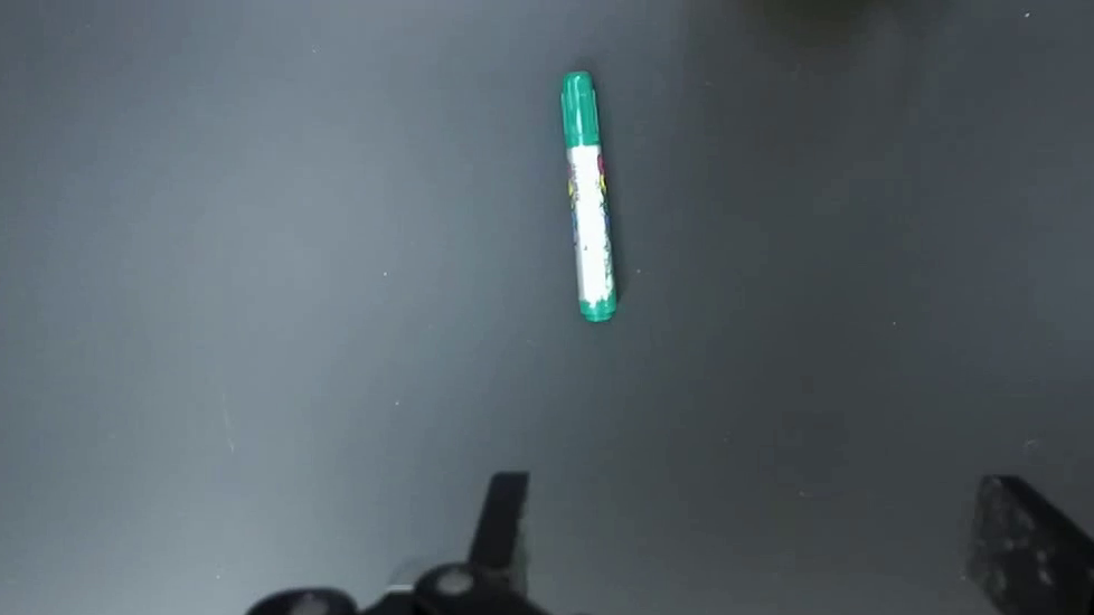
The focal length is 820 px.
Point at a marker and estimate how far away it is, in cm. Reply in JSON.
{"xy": [590, 199], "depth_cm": 40.2}
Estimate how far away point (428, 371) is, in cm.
44.4
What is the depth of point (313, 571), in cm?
48.1
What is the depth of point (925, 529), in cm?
50.6
